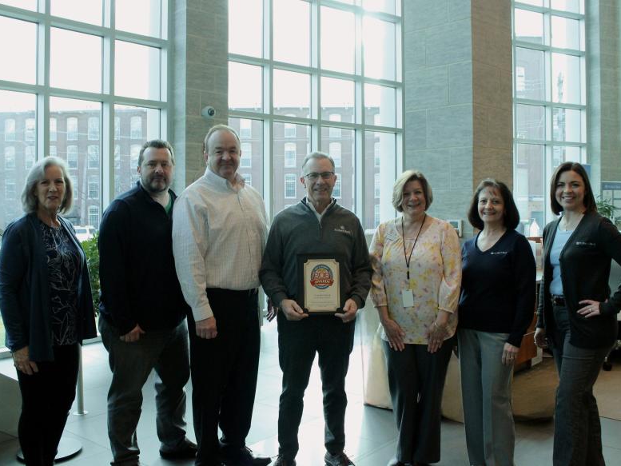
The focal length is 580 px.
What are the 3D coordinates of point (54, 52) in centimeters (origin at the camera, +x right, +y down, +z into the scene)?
(-294, -208, 681)

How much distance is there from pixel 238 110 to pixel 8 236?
5800 mm

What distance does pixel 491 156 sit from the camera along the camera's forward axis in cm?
606

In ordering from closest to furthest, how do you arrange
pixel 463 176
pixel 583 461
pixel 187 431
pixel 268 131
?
pixel 583 461 → pixel 187 431 → pixel 463 176 → pixel 268 131

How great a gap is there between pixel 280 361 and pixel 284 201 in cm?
588

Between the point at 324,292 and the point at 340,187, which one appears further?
the point at 340,187

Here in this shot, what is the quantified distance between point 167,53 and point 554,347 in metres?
6.22

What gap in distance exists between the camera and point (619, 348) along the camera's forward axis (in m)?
6.18

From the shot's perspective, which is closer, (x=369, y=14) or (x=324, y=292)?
(x=324, y=292)

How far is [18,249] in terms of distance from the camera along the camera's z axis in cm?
288

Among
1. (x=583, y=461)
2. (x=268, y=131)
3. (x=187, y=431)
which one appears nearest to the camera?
(x=583, y=461)

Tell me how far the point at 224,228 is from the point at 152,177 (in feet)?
1.64

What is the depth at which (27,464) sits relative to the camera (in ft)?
9.74

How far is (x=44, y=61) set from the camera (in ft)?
21.9

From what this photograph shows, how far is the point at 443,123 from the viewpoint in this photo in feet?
20.0

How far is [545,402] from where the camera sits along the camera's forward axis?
4.25 meters

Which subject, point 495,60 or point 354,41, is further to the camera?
point 354,41

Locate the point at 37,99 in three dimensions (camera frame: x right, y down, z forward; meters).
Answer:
(-3.11, -1.52, 6.76)

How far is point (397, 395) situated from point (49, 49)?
18.9ft

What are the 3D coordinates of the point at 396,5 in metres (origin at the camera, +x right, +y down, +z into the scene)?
(1.53, -4.07, 10.37)

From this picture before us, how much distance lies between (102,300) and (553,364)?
4.56 meters

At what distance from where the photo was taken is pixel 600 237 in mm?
2843

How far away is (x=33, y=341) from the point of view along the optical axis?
283 centimetres
